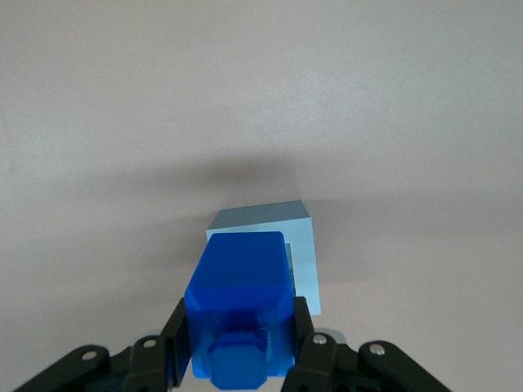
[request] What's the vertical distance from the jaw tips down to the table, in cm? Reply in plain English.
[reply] I'd estimate 19.6 cm.
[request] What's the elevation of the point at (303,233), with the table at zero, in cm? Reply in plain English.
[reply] Its height is 7.9 cm.
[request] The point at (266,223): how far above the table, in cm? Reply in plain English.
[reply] It's 7.9 cm up.
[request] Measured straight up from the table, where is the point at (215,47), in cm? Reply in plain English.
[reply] It's 0.0 cm up.
